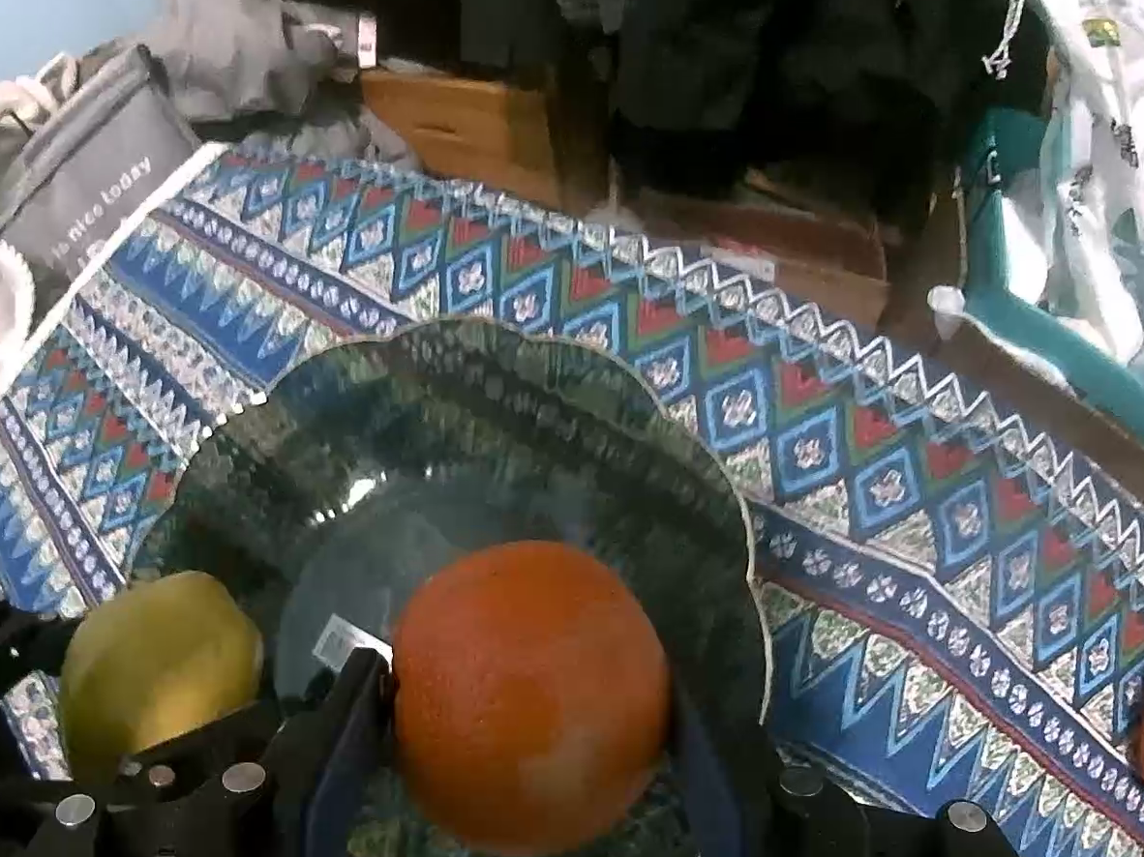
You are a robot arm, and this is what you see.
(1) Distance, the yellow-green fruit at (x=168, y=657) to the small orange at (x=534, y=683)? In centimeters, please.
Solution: Straight line: 11.2 centimeters.
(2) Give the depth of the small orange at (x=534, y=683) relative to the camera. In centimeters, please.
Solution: I'd say 9.5 centimeters.
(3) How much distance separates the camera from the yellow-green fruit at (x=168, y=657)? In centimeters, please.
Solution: 14.2 centimeters or so.
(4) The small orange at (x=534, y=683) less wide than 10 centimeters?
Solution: yep
